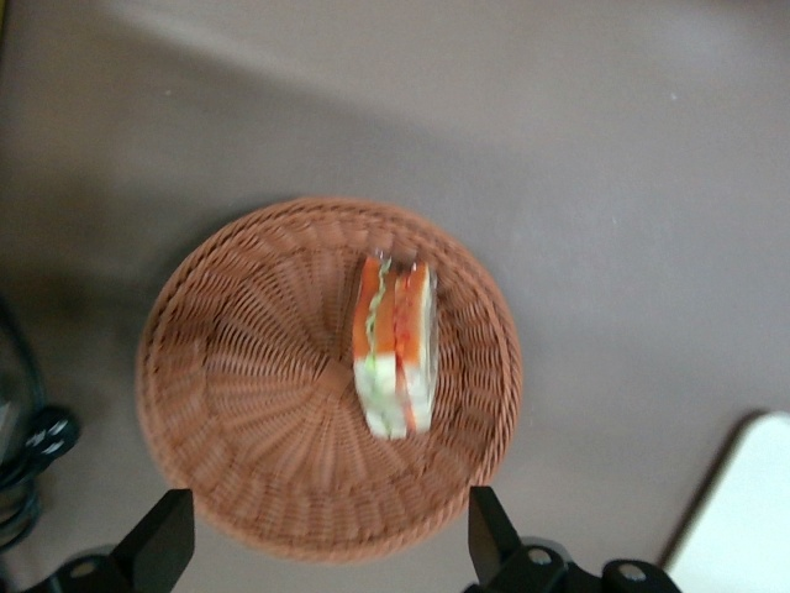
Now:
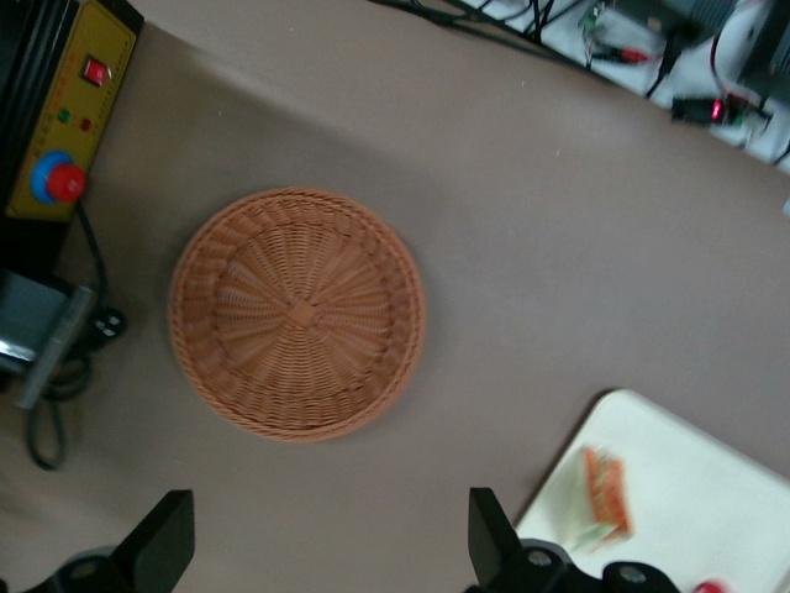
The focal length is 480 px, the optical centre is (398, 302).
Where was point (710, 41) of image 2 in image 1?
out of view
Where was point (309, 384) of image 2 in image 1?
[357, 470]
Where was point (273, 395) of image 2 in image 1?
[309, 495]
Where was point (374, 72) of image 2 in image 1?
[397, 2]
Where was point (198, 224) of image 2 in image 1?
[161, 266]
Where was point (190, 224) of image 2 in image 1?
[150, 268]
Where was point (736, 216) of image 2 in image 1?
out of view
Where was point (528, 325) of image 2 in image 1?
[645, 345]
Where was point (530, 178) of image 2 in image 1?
[636, 140]
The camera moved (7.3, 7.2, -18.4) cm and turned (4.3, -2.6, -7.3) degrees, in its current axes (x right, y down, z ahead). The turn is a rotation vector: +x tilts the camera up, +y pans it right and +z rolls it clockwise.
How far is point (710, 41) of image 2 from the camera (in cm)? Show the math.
Match in image 1: out of view, so can't triangulate
Depth ≈ 56.7 cm
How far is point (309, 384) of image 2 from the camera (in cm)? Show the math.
Match in image 1: (357, 470)
Lens distortion: small
With the camera's turn undone = (357, 470) rotated by (-4.3, 2.6, 7.3) degrees = (354, 505)
Parallax in y = 505 − 384 = 121 px
Pixels from centre = 505 − 302 = 203 px
Depth = (focal length × move down − pixels from centre × move ahead) ÷ parallax = (480 × 7.2 − 203 × (-18.4)) ÷ 121 = (3456 − (-3735.2)) ÷ 121 = 7191.2 ÷ 121 = 59.4 cm
